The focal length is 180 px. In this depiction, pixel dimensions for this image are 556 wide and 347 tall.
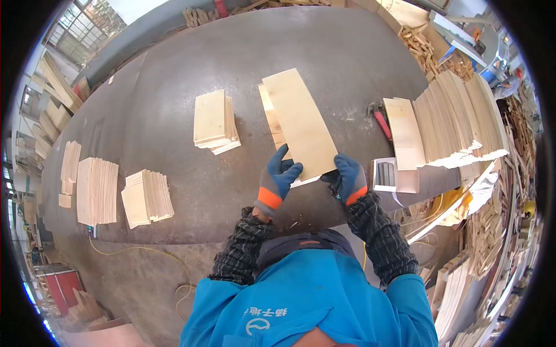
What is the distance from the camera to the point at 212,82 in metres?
0.779

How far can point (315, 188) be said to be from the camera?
660mm

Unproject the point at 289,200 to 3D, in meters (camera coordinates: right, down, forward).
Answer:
(0.038, 0.087, 0.667)

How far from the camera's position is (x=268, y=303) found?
0.245m

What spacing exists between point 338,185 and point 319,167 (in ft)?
0.228

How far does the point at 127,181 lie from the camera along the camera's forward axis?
52.0 centimetres

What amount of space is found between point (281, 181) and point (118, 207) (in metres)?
1.022

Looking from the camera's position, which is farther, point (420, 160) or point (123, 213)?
point (123, 213)

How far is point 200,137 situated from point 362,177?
0.499 metres

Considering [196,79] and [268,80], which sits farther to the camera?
[196,79]

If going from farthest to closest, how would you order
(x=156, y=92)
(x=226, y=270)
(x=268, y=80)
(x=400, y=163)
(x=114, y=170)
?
(x=156, y=92) > (x=114, y=170) > (x=400, y=163) > (x=268, y=80) > (x=226, y=270)

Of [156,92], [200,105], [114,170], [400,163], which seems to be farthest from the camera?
[156,92]

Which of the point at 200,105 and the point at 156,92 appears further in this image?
the point at 156,92

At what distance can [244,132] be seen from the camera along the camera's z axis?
72.1 cm

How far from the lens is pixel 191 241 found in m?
0.680

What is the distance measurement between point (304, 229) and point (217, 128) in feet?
1.599

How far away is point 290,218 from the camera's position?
66.6cm

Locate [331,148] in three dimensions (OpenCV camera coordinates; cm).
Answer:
(13.3, -7.4, 43.9)

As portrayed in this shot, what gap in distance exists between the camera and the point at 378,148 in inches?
26.65

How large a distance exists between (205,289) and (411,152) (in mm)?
899

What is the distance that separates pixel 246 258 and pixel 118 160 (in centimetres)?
102.0

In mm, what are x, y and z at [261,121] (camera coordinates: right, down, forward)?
(-73, -234, 723)

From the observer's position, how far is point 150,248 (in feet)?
4.784
